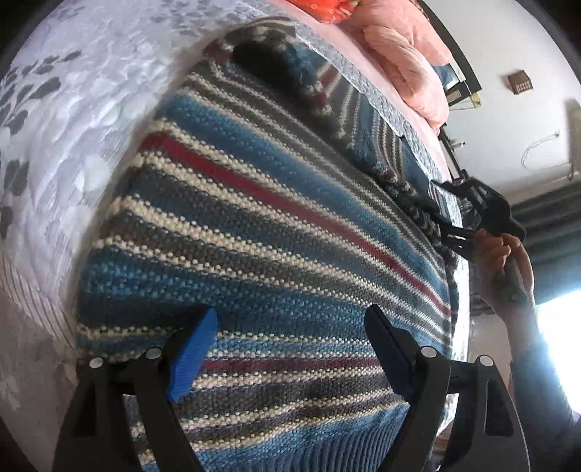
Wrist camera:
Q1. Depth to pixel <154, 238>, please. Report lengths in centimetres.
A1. roughly 9.8 centimetres

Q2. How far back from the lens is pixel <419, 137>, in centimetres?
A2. roughly 57.8 centimetres

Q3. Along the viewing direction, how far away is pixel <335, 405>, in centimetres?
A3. roughly 14.4 centimetres

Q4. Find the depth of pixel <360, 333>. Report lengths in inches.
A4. roughly 7.0 inches

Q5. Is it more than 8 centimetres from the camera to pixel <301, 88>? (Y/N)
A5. Y

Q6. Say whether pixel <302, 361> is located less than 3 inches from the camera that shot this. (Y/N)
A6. N

